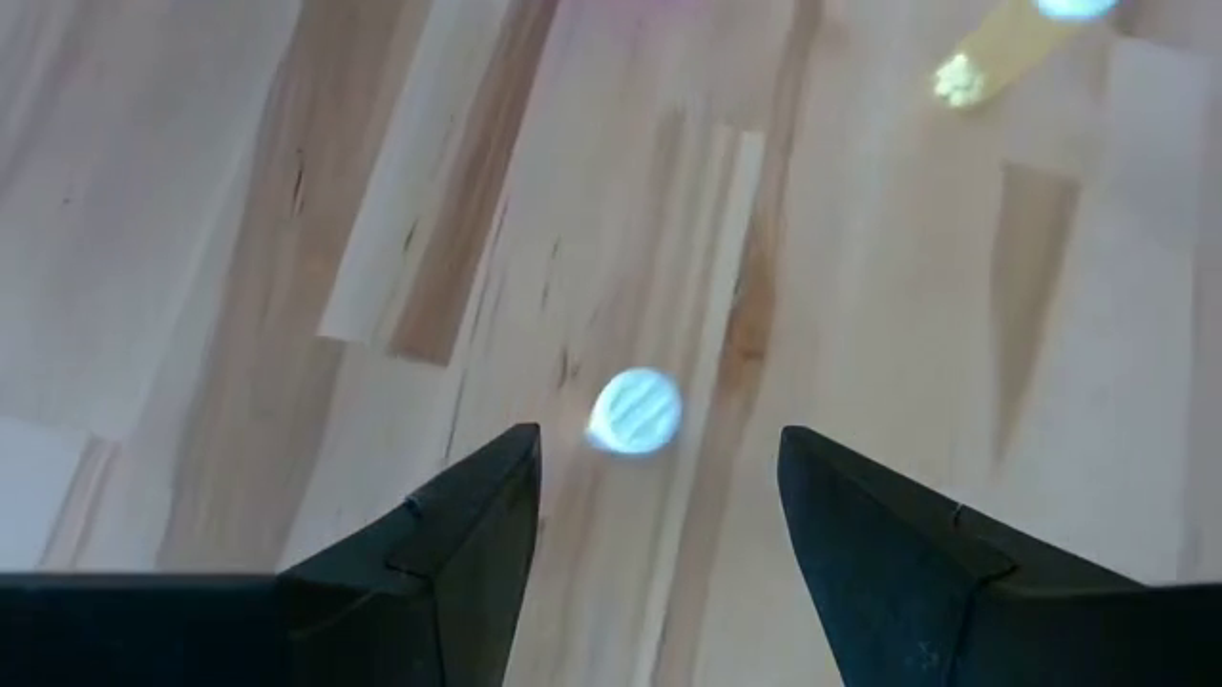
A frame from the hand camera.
the small white bottle range from camera (centimetres):
13.4
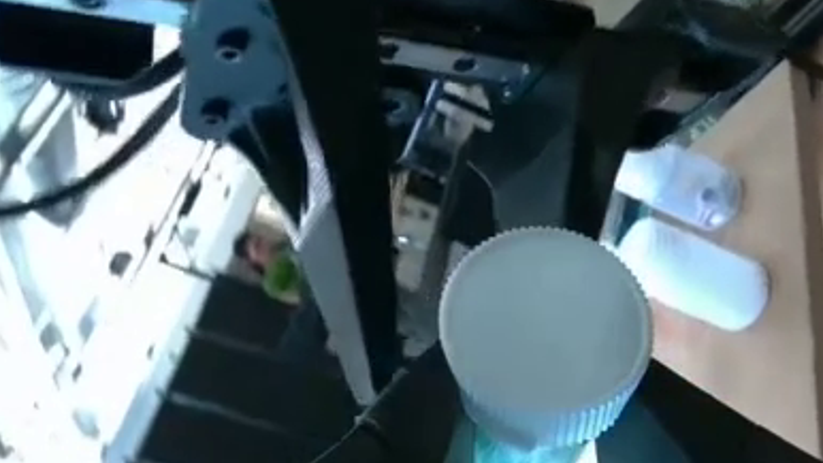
the white ribbed cap range from camera (centimetres):
8.3
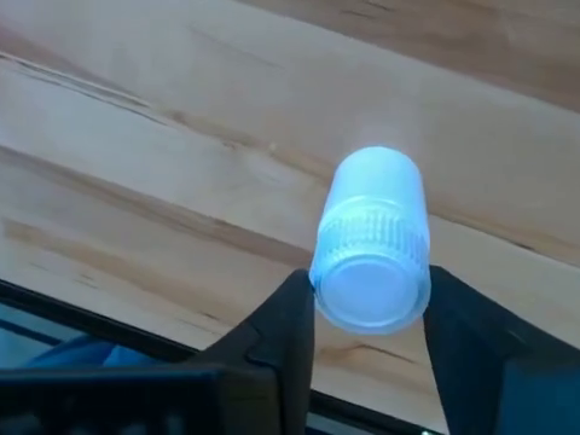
the pale white-blue bottle range from camera (centimetres):
9.7
